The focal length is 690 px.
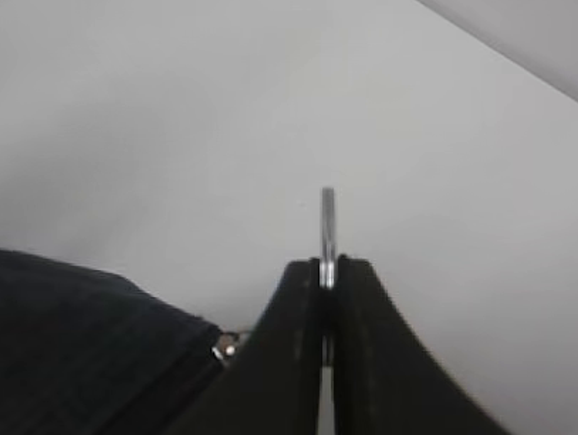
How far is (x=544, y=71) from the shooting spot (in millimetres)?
372

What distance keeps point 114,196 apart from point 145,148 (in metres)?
0.032

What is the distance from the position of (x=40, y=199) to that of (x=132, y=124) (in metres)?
0.062

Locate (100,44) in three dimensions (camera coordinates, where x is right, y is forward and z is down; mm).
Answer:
(-112, 418, -103)

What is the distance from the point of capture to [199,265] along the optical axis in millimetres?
334

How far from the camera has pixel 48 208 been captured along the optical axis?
14.07 inches

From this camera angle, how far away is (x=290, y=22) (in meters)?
0.417

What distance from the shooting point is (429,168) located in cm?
35.0

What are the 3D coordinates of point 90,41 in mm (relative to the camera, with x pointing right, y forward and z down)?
(-118, 419, -105)

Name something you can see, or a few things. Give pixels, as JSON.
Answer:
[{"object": "bag", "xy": [6, 360]}]

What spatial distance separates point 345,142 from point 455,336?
4.63 inches

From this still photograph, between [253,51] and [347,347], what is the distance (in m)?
0.335

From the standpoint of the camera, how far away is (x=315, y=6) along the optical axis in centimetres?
42.3

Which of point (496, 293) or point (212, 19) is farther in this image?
point (212, 19)

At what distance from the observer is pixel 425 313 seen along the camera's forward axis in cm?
30.8

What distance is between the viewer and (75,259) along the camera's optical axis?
34.2cm

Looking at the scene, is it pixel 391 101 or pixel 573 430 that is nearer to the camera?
pixel 573 430
